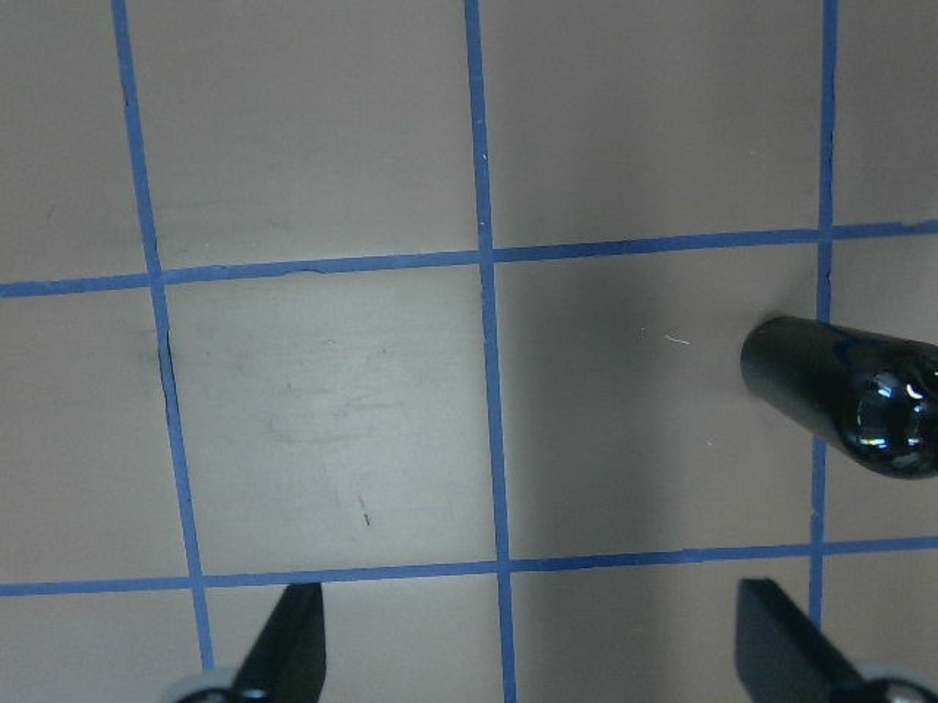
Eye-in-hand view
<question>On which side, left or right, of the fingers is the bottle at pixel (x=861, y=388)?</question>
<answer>right</answer>
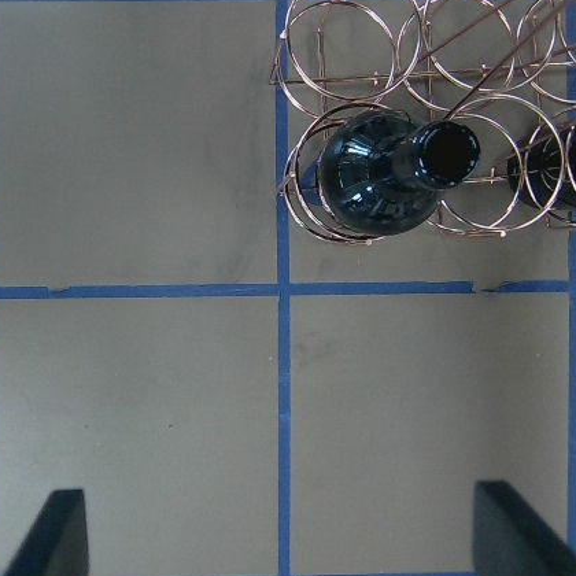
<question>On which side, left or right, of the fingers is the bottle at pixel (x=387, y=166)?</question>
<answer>right</answer>
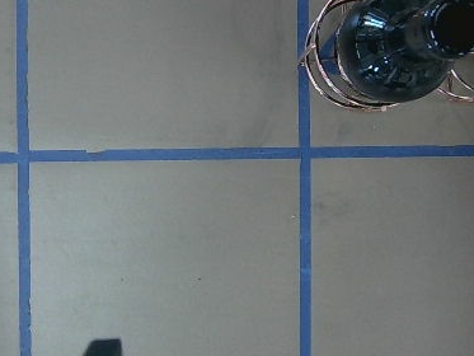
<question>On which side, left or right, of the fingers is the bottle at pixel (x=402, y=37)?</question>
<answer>right</answer>
